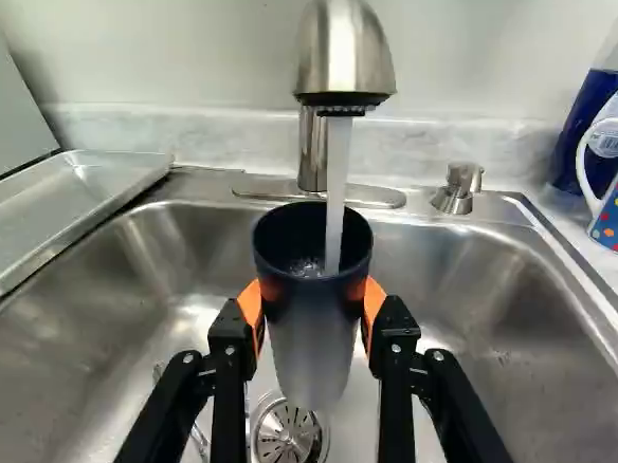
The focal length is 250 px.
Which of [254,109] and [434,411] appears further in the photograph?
[254,109]

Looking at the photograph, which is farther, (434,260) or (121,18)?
(121,18)

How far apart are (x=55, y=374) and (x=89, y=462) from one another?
0.388 feet

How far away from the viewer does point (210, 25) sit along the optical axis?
0.374 metres

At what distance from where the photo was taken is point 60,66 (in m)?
0.438

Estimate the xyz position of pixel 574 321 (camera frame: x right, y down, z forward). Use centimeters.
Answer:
(24.6, 8.4, 22.4)

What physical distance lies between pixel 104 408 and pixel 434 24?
664 mm

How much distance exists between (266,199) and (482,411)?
1.080 ft

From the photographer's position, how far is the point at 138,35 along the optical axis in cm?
39.4

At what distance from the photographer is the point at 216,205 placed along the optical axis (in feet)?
1.219

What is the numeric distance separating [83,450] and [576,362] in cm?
53.9

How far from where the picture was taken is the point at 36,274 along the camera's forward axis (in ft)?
0.842

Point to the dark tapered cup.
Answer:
[307, 333]

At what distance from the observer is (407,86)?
0.379 meters

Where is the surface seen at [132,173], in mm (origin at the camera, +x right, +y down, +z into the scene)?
(-305, -99, 441)

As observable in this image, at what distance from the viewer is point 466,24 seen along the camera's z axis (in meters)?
0.330

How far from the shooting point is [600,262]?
267mm
